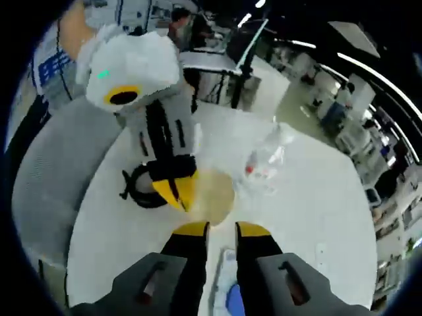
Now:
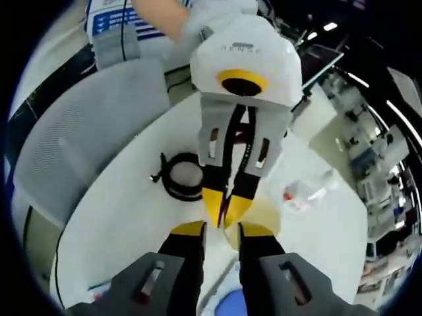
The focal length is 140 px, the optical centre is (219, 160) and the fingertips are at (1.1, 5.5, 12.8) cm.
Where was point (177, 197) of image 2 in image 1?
[147, 206]
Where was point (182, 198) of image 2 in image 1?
[153, 205]
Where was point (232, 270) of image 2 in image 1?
[225, 259]
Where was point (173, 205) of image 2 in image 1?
[148, 214]
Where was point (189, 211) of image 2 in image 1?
[164, 215]
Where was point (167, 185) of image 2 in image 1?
[136, 198]
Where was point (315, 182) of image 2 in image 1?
[270, 144]
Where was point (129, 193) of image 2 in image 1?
[107, 216]
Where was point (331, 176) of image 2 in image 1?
[281, 131]
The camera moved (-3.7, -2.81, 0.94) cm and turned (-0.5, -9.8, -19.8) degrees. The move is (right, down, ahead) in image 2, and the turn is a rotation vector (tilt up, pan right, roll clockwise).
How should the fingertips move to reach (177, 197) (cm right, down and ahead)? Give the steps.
In image 1: (147, 206)
Lens distortion: significant, but it mostly cancels in the depth
Corrected for the turn = (147, 206) rotated by (0.5, 9.8, 19.8) degrees = (165, 180)
Disparity in y = 180 - 197 = -17 px
Pixels from centre = 180 - 160 = 20 px
Depth = (focal length * move down - pixels from centre * move ahead) / disparity = (140 * (-2.81) - 20 * 0.94) / (-17) = (-393.4 - 18.8) / (-17) = -412.2 / (-17) = 24.2 cm
Right of the camera ≈ -7.8 cm
Down from the camera ≈ 6.8 cm
Offset = (right, down, depth) - fingertips = (-7.8, 6.8, 24.2) - (1.1, 5.5, 12.8) = (-8.9, 1.3, 11.4) cm
Would closing now pinch that exact spot? no
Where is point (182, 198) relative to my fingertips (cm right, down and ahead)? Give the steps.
In image 1: (153, 205)
Lens distortion: significant, but it mostly cancels in the depth
Corrected for the turn = (153, 205) rotated by (0.5, 9.8, 19.8) degrees = (170, 181)
Disparity in y = 181 - 198 = -17 px
Pixels from centre = 181 - 160 = 21 px
Depth = (focal length * move down - pixels from centre * move ahead) / disparity = (140 * (-2.81) - 21 * 0.94) / (-17) = (-393.4 - 19.74) / (-17) = -413.14 / (-17) = 24.3 cm
Right of the camera ≈ -6.6 cm
Down from the camera ≈ 6.9 cm
Offset = (right, down, depth) - fingertips = (-6.6, 6.9, 24.3) - (1.1, 5.5, 12.8) = (-7.7, 1.4, 11.5) cm
Would closing now pinch that exact spot? no
